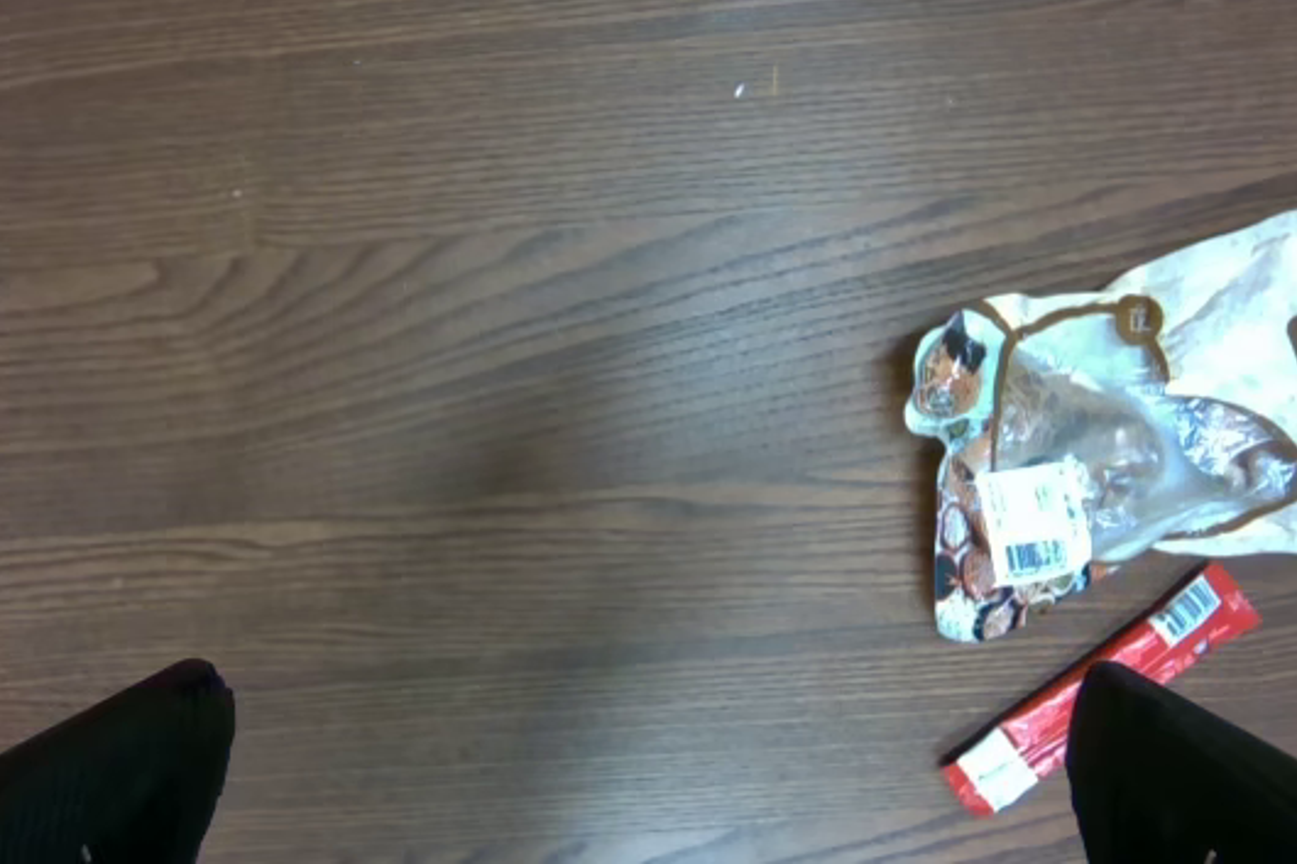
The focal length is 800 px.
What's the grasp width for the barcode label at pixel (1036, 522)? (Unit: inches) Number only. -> 1.7
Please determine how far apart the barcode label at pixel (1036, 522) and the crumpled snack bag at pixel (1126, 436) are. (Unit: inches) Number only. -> 2.2
